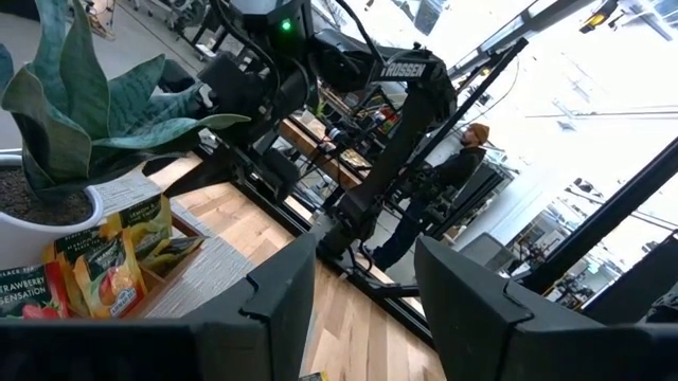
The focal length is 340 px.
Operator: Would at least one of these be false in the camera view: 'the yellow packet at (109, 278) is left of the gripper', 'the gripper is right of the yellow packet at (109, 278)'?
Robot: No.
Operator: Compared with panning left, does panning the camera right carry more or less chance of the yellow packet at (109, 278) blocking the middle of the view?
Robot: Less.
